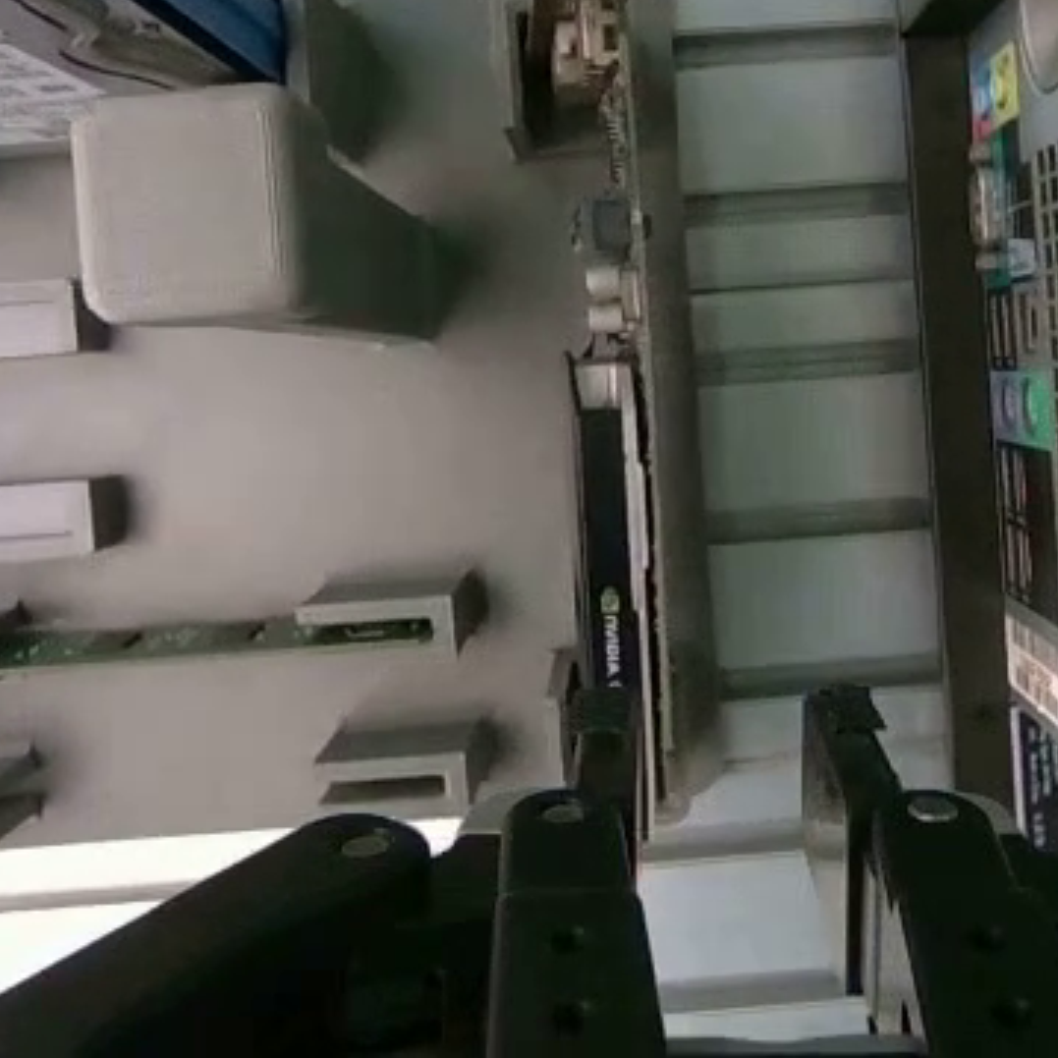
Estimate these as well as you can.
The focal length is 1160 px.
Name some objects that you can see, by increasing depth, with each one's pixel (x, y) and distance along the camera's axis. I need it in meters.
1. gray plastic block: [225, 204]; 0.141 m
2. gray plastic block: [419, 770]; 0.262 m
3. gray plastic block: [455, 605]; 0.264 m

